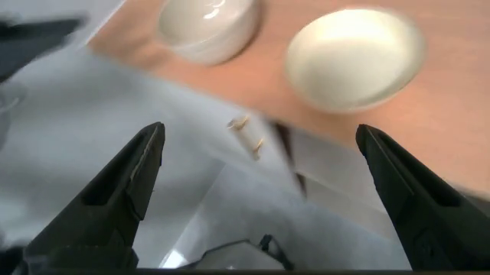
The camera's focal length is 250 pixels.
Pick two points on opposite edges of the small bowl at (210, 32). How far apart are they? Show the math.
True size ≈ 13.0 cm
Endpoints: (158, 32), (253, 32)
Size in the image = 253 - 158 = 95 px
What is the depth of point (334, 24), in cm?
28.9
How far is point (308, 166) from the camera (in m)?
0.60
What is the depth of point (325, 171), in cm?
58.3
